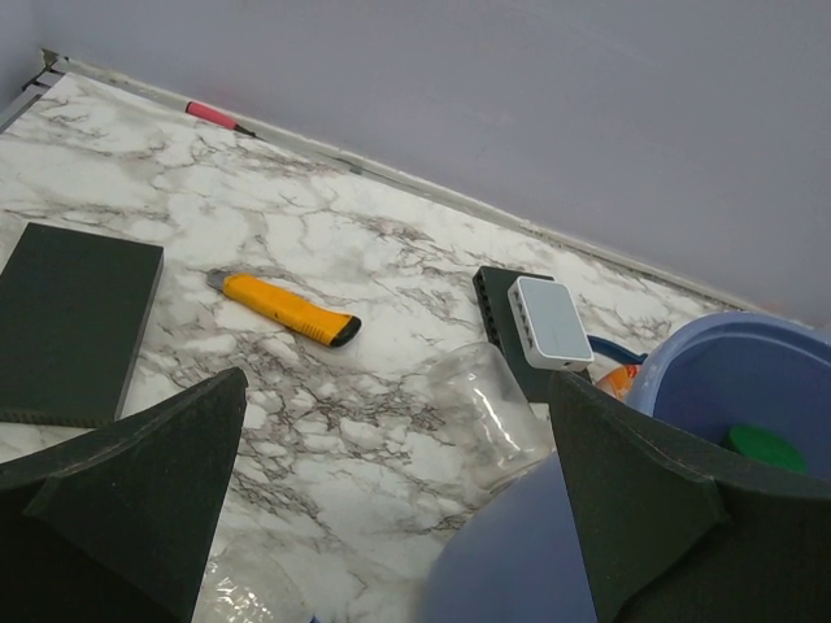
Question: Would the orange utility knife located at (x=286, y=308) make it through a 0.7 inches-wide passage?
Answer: no

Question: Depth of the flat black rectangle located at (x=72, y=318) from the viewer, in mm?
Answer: 372 millimeters

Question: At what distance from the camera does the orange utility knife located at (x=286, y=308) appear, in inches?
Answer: 17.8 inches

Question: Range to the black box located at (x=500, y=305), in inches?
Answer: 21.7 inches

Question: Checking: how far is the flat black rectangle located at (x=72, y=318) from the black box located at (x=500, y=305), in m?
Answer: 0.388 meters

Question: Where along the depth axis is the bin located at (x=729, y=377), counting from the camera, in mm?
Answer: 270 millimeters

